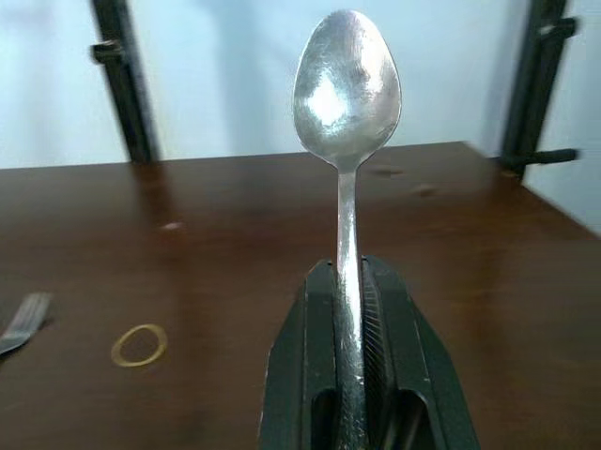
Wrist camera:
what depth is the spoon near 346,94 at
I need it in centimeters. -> 13.0 centimeters
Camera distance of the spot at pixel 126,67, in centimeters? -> 73.4 centimeters
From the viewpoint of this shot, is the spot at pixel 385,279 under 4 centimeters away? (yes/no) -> No
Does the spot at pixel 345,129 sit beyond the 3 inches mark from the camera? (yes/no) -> Yes
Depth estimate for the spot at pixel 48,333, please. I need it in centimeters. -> 31.1 centimeters
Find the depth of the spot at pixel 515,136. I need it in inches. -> 32.9 inches
